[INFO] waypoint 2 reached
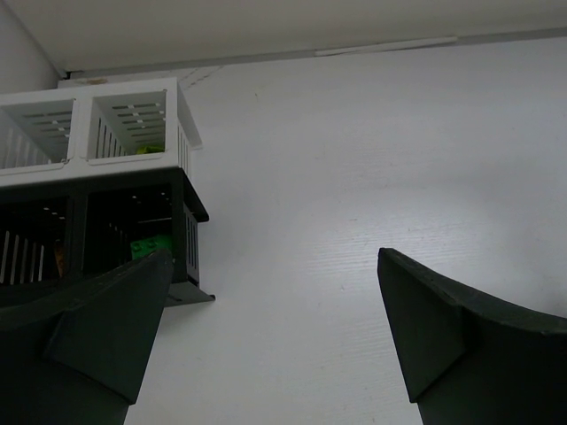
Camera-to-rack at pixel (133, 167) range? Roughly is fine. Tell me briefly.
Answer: It's roughly 32 centimeters from the lens.
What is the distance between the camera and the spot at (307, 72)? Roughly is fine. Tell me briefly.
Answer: Close to 53 centimeters.
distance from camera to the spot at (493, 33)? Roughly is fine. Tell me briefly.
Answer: That's 57 centimeters.
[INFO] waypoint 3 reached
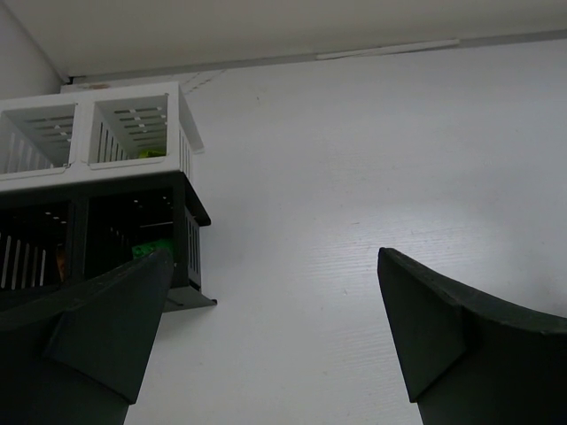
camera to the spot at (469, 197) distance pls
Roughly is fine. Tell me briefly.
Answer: The depth is 45 centimeters.
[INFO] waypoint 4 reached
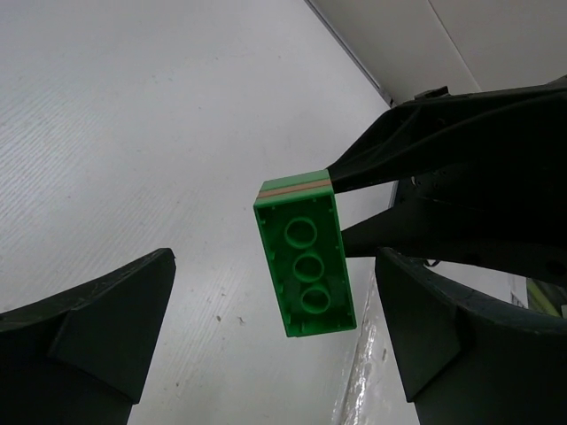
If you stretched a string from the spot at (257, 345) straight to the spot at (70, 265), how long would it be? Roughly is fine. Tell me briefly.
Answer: It comes to 20 centimeters.
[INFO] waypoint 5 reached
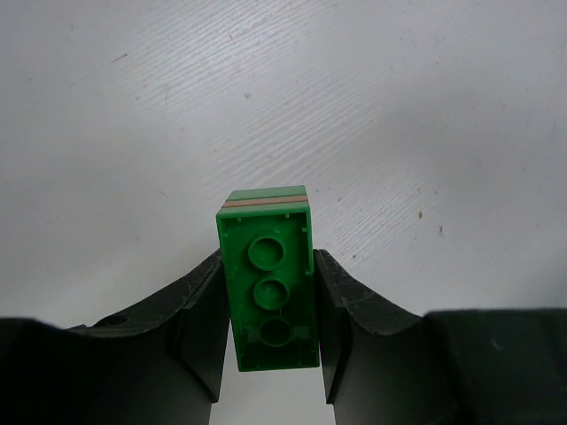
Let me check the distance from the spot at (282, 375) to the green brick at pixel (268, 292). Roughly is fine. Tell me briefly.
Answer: About 18 centimeters, straight-line.
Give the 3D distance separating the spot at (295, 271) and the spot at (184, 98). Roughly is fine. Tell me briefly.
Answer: roughly 16 centimeters
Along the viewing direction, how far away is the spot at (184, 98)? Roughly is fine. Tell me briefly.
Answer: Around 23 centimeters.
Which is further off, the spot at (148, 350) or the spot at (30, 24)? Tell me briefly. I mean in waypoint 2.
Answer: Probably the spot at (30, 24).
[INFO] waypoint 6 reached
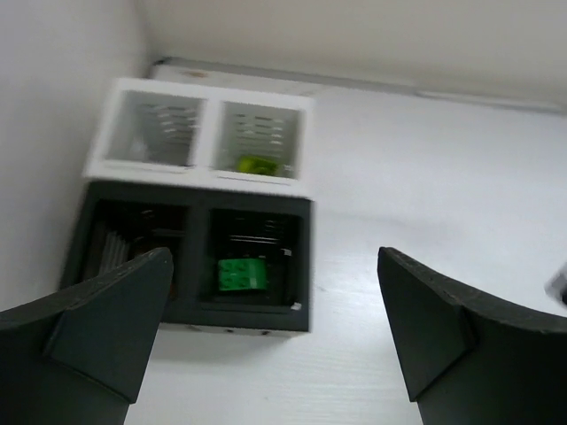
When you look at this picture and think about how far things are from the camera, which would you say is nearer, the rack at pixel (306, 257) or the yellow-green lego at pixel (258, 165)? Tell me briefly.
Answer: The rack is closer to the camera.
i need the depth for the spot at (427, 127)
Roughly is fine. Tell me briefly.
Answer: It's roughly 50 centimeters from the lens.
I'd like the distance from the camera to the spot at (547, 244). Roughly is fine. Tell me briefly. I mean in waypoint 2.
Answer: The spot at (547, 244) sits about 44 centimeters away.
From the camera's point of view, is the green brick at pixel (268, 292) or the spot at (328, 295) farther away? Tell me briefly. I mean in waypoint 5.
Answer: Farther: the green brick at pixel (268, 292)
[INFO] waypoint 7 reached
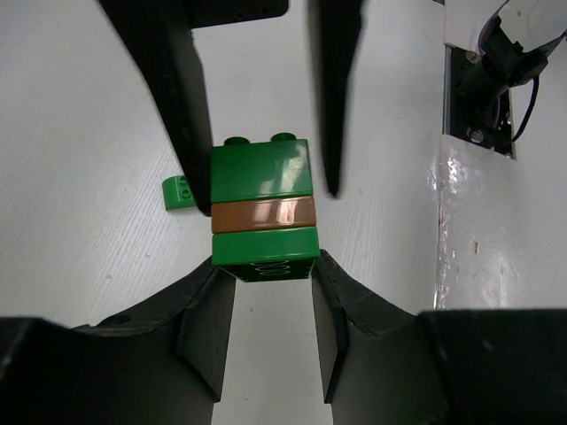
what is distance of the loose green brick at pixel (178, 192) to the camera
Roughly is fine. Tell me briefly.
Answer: About 38 centimeters from the camera.
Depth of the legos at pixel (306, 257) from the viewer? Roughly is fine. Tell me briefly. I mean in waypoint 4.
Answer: 14 centimeters, roughly.
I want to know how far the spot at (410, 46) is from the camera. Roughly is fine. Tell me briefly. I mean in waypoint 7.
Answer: About 59 centimeters from the camera.
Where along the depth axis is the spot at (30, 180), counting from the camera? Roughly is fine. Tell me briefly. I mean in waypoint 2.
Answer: 31 centimeters or so.
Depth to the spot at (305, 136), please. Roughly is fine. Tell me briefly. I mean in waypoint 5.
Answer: Approximately 26 centimeters.
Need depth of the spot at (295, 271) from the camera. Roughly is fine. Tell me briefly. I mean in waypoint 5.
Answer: It's roughly 13 centimeters from the lens.
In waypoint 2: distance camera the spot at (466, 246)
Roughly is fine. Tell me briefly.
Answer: I'd estimate 43 centimeters.
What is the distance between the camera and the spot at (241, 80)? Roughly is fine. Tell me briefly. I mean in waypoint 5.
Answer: Its depth is about 24 centimeters.
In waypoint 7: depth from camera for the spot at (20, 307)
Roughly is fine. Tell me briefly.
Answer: The depth is 32 centimeters.
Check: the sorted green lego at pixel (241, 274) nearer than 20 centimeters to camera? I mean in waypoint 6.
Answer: No
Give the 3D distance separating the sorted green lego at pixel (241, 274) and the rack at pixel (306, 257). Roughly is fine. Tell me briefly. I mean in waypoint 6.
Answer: About 10 centimeters, straight-line.
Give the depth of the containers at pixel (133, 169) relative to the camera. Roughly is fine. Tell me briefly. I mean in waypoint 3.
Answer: Close to 32 centimeters.
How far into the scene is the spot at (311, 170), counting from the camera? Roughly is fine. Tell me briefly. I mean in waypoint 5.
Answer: 26 centimeters, roughly.
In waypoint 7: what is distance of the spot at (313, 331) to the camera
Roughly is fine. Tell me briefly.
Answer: The depth is 37 centimeters.
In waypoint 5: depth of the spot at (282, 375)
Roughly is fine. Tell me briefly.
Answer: Depth: 27 centimeters.
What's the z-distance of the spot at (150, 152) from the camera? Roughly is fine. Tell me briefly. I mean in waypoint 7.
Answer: About 41 centimeters from the camera.
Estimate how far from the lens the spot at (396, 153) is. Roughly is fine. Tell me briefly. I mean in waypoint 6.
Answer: The camera is 48 centimeters from the spot at (396, 153).
